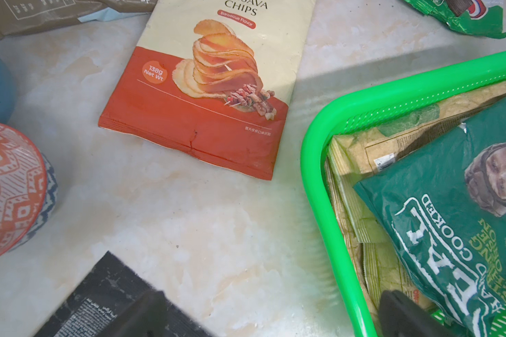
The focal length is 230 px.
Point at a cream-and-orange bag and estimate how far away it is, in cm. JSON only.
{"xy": [201, 95], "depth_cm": 26.7}
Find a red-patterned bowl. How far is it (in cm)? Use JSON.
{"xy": [5, 164], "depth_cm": 18.9}
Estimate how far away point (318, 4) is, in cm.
34.0
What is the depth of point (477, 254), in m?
0.215
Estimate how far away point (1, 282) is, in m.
0.216
